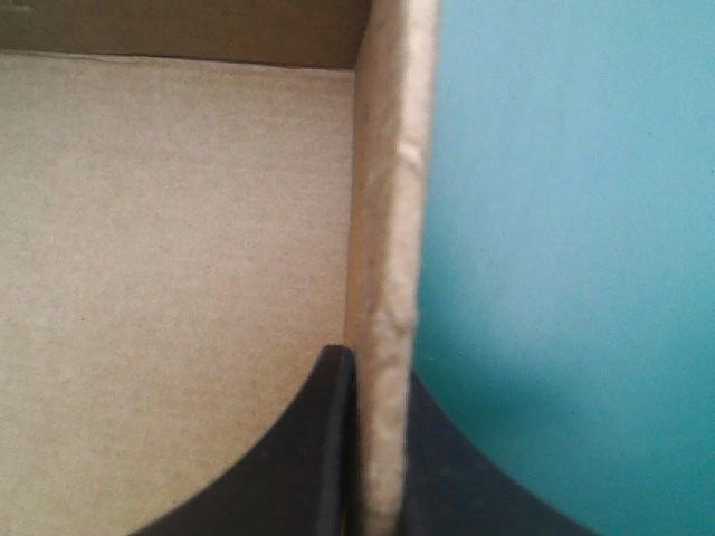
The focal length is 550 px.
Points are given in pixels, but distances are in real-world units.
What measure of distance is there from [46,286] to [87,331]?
0.065 feet

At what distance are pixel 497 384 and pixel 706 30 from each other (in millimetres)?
120

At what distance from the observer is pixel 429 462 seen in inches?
2.99

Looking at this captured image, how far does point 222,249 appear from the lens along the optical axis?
0.566ft

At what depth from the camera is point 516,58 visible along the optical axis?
167 millimetres

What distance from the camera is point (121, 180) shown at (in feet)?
0.573

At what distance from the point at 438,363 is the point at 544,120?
7.9 centimetres

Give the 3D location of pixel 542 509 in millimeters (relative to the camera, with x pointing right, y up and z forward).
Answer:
(22, -31, 65)

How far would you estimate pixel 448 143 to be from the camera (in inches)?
6.56

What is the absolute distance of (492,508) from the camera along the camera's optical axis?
65mm

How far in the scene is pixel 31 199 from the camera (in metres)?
0.178

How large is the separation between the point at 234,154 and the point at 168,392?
78 mm

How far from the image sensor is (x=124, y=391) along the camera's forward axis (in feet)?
0.590

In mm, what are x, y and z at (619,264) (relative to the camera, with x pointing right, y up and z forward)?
(76, -6, 161)

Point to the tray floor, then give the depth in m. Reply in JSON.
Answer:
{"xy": [169, 225], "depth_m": 0.174}
